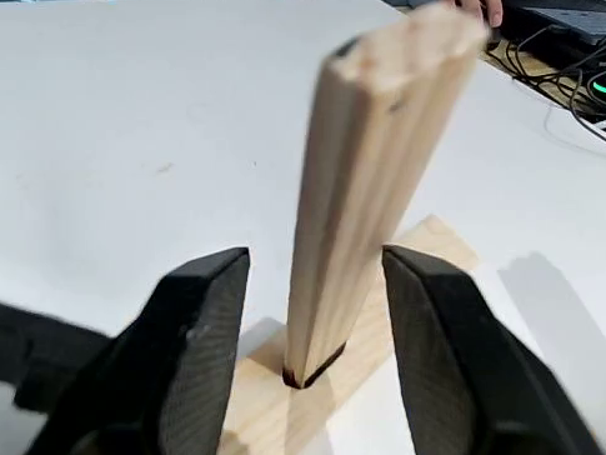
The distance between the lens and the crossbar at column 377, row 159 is 7.1 centimetres.
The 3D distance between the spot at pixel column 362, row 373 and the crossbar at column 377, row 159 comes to 11.8 centimetres.
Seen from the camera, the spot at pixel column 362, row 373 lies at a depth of 16.1 centimetres.
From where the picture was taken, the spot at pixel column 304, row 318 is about 11.1 centimetres away.
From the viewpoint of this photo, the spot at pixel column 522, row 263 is 22.5 centimetres away.
